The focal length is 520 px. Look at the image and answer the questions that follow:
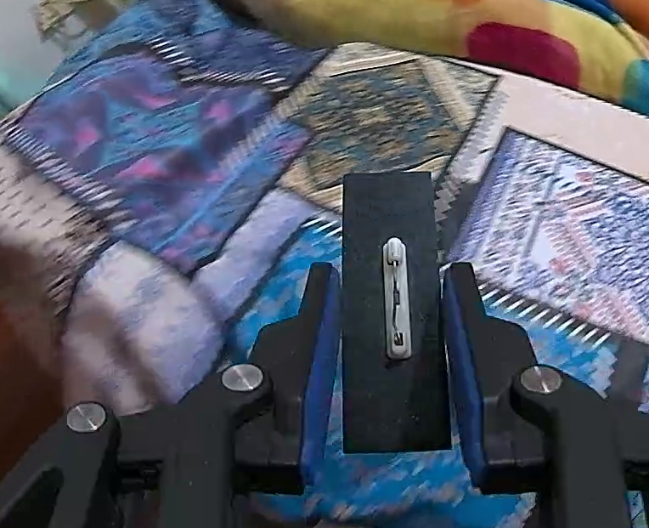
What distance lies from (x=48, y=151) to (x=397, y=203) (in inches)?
15.11

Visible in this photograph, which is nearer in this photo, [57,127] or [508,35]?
[57,127]

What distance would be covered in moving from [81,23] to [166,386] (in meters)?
1.172

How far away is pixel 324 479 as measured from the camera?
357mm

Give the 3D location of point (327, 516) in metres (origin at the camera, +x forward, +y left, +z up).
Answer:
(0.359, 0.003, -0.191)

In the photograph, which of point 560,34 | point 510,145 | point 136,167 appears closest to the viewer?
point 136,167

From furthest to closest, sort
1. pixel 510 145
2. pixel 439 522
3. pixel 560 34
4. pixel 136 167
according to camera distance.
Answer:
pixel 560 34 > pixel 510 145 > pixel 136 167 > pixel 439 522

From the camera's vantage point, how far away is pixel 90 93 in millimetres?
447

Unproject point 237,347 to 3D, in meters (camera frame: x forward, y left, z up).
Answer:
(0.359, 0.061, -0.059)

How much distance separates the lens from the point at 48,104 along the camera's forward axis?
441 millimetres

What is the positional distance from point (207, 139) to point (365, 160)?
13.8 centimetres

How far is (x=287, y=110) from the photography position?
48.4cm

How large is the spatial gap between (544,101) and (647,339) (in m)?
0.272

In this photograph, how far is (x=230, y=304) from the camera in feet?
1.206

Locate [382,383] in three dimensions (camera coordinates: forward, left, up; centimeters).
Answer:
(11.7, -1.3, -2.7)

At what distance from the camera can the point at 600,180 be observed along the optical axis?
0.419 meters

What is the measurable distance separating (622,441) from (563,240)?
0.353 meters

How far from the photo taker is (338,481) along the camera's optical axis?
14.01 inches

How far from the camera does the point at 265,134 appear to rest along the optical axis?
0.466 meters

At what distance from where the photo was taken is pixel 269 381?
0.087m

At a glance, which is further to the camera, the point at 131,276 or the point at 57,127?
the point at 57,127

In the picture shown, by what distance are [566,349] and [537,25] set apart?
384mm

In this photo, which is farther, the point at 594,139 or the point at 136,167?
the point at 594,139
